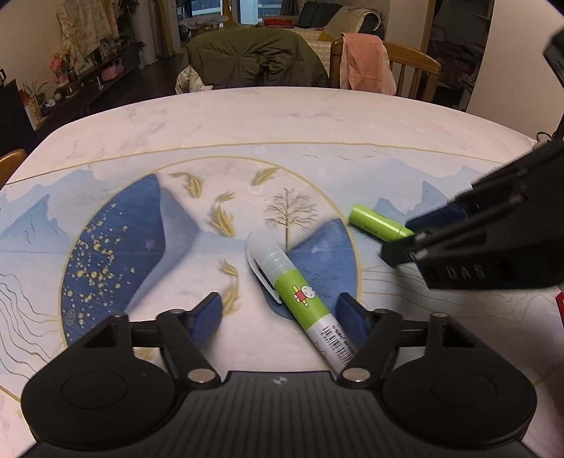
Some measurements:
In this image, the depth of the spot at pixel (260,142) is roughly 28.5 cm.
Relative to the camera, the spot at pixel (419,61) is deeper than the spot at pixel (416,331) by 66.3 cm.
The Euclidean distance from the spot at pixel (416,331) to the spot at pixel (356,438) measures 5.7 cm.
